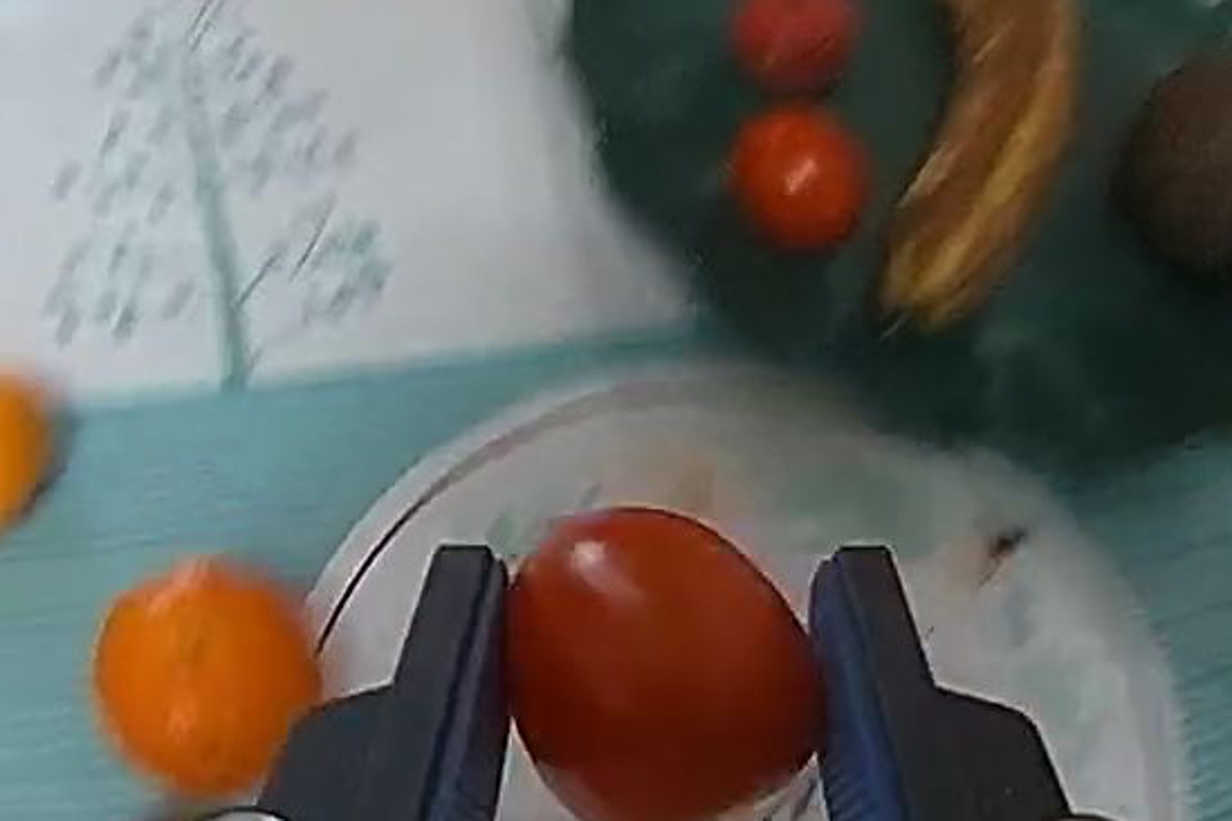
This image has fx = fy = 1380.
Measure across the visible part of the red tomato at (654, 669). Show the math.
True span: about 2.9 cm
Opposite edges: (578, 517), (728, 816)
Apparent span = sqrt((728 - 578)^2 + (816 - 517)^2) = 335 px
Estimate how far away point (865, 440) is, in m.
0.332
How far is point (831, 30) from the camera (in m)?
0.369
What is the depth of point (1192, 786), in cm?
28.8
